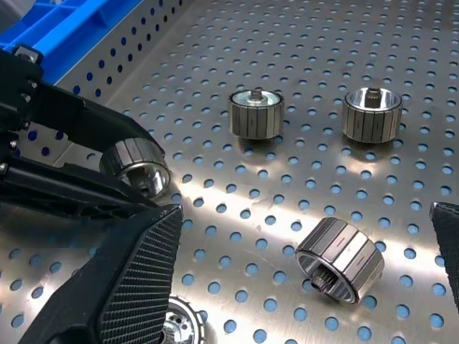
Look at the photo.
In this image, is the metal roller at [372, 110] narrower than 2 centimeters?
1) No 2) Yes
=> 1
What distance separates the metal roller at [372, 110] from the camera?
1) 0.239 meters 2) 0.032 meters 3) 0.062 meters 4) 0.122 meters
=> 1
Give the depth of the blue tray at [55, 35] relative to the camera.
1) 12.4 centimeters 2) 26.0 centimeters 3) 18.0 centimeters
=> 2
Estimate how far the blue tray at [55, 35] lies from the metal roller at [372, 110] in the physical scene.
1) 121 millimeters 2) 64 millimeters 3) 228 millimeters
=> 3
